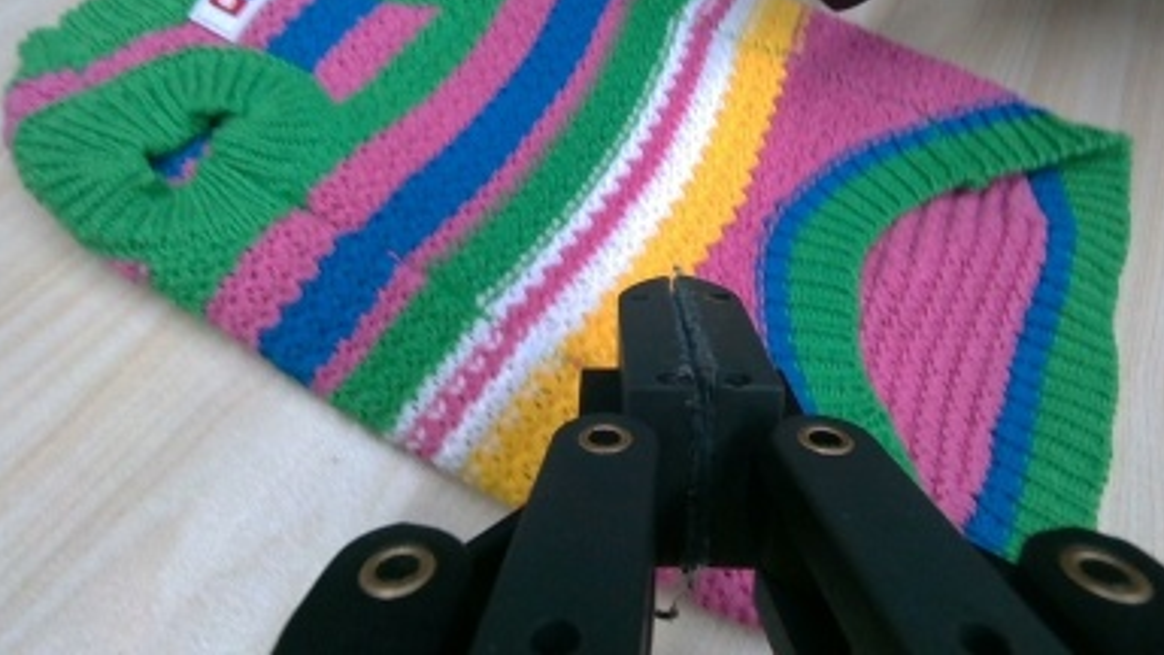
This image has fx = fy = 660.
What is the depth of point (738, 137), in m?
0.175
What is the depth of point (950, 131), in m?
0.182
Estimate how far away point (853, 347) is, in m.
0.149
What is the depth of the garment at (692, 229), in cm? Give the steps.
True span ≈ 26.4 cm
Edge pixels: (16, 159), (1117, 273)
Span in the image = √((1117 - 16)² + (273 - 159)²) = 1107 px
Depth = focal length · true span / span in the image = 660 · 26.4 / 1107 = 15.7 cm
